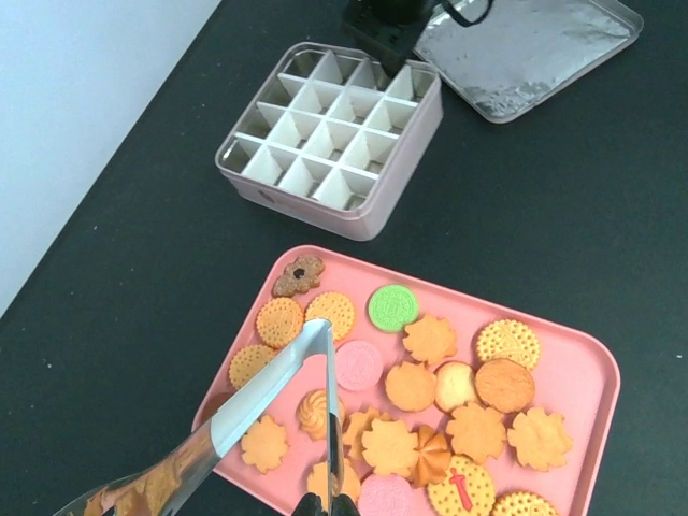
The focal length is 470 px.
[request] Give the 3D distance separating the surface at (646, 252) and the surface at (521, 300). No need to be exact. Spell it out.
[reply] Four inches.
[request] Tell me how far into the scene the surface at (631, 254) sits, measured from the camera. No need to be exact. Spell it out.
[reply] Fifteen inches.
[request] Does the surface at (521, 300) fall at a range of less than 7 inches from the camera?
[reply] No.
